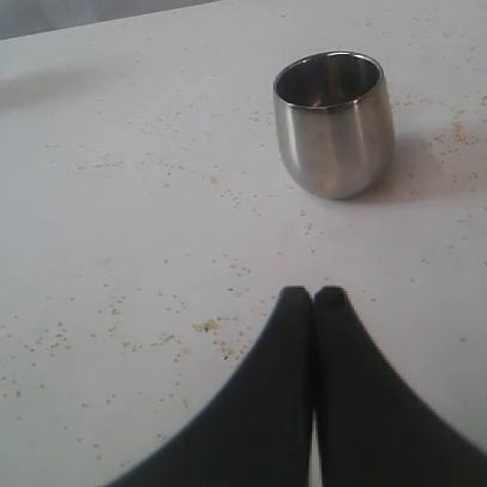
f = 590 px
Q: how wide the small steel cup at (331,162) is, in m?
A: 0.069 m
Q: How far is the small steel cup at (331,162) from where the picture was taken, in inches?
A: 13.6 in
